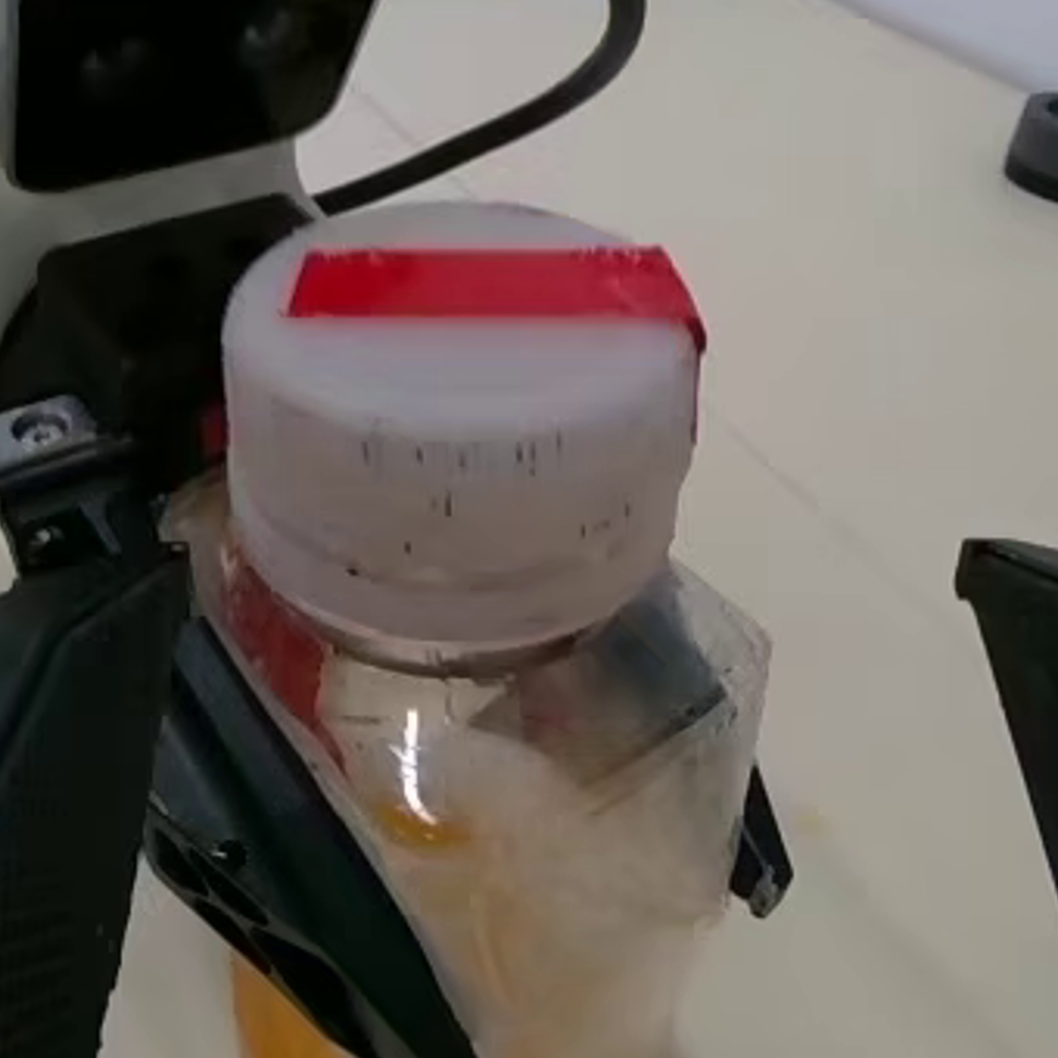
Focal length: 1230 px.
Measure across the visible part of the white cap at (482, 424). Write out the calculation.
Physical size ≈ 3.9 cm
Edge pixels: (231, 424), (692, 424)
Apparent size = 692 - 231 = 461 px
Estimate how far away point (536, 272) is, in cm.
11.1
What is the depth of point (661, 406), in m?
0.098
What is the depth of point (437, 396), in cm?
9.5
